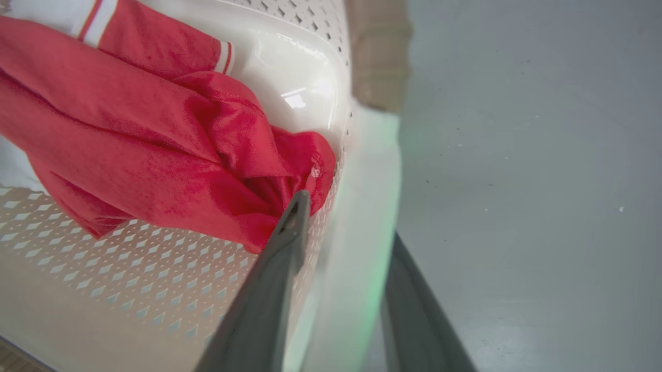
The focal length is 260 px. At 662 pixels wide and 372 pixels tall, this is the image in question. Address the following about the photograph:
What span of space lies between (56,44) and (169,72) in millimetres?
61

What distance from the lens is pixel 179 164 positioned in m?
0.181

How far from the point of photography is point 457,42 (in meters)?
0.175

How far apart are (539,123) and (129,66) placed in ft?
0.915

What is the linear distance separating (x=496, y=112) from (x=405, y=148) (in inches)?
2.68

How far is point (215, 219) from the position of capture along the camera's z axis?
19.5cm

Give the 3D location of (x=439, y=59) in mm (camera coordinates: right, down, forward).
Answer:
(79, -88, 181)

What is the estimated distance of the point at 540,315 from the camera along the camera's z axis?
0.213m

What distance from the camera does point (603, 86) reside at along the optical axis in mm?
163

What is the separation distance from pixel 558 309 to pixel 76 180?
0.383m

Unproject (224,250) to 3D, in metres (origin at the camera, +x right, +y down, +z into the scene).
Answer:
(-0.099, 0.064, 0.240)

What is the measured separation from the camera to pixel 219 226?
200 millimetres

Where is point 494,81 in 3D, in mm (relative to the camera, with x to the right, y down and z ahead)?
(116, -72, 177)

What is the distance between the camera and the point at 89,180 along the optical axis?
0.164m

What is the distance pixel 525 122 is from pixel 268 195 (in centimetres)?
21.0

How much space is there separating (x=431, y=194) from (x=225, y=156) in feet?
0.549

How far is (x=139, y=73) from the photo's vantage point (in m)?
0.158

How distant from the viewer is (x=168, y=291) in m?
0.203
